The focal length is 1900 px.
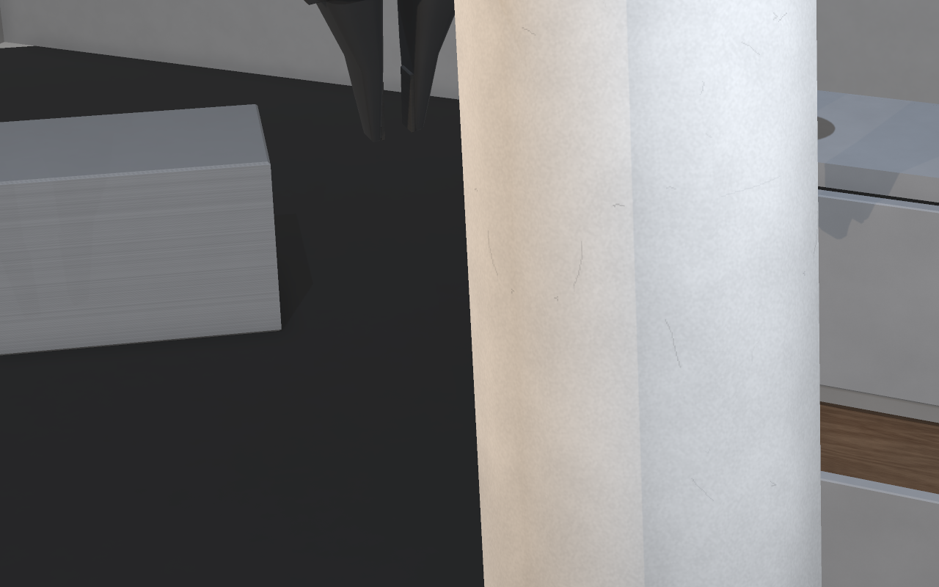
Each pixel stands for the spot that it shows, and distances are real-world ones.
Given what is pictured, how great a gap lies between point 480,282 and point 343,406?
2.480 meters

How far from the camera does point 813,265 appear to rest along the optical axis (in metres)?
0.398

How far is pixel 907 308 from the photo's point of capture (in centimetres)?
132.0

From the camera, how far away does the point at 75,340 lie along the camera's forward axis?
3.073m

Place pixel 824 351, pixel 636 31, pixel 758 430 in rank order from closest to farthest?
1. pixel 636 31
2. pixel 758 430
3. pixel 824 351

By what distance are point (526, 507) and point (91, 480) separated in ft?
7.707

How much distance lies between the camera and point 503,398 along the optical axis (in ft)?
1.316

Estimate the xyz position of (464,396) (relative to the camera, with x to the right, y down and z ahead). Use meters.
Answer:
(-0.007, 0.157, 2.894)

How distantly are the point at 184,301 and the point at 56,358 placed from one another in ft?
0.729

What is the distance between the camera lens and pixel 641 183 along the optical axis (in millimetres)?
373

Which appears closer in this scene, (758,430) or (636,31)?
(636,31)

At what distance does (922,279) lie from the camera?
1307mm

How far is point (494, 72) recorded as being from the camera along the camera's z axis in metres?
0.384

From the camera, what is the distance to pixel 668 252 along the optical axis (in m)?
0.377

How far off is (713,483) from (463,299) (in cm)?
284.8

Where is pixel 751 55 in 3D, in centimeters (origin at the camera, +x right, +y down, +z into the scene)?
(5.5, -4.7, 37.3)

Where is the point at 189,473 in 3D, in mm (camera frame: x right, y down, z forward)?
(-395, 254, 2689)

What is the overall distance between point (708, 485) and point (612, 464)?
0.020 meters

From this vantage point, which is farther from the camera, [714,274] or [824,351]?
[824,351]

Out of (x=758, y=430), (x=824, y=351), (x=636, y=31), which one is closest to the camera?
(x=636, y=31)

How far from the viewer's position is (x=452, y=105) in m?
4.224
